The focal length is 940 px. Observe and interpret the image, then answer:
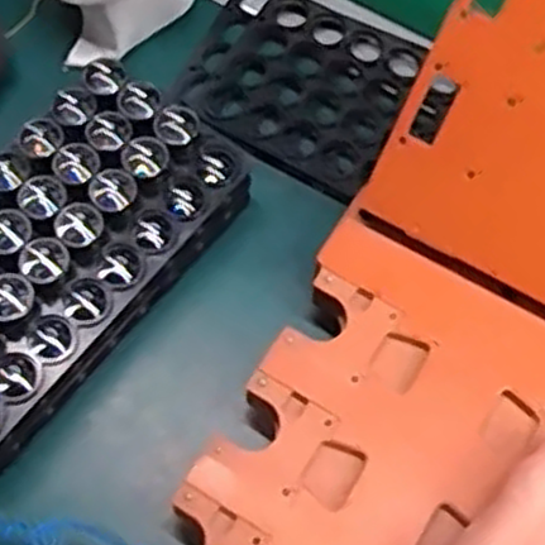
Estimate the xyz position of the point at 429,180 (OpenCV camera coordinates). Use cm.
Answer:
(7.0, -4.1, 42.8)

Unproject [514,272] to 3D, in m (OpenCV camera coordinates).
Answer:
(0.108, 0.000, 0.429)

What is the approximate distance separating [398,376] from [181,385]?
0.10 metres

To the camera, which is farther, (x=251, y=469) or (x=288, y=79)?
(x=288, y=79)

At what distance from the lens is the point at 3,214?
431 mm

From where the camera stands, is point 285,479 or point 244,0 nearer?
point 285,479

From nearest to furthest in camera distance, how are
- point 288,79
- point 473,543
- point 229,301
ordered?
point 473,543 → point 229,301 → point 288,79

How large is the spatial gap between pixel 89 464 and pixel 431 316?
0.569 ft

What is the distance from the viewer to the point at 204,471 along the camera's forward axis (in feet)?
1.31

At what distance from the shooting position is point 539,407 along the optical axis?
1.387ft

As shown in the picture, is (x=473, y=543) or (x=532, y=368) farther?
(x=532, y=368)

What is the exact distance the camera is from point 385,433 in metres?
0.42

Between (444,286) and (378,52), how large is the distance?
157 millimetres

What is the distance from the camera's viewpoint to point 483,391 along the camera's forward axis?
425 mm

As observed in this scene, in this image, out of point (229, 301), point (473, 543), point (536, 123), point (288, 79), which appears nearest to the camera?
point (473, 543)

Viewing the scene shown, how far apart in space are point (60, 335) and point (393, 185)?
0.17 meters

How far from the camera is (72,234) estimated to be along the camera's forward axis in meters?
0.43

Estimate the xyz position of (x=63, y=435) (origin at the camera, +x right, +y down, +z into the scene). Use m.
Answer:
(-0.099, 0.078, 0.442)

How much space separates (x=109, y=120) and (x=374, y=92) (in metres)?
0.15

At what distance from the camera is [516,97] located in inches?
15.89

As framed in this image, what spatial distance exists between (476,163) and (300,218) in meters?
0.10

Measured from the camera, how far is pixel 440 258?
1.462ft

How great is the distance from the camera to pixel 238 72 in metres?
0.52
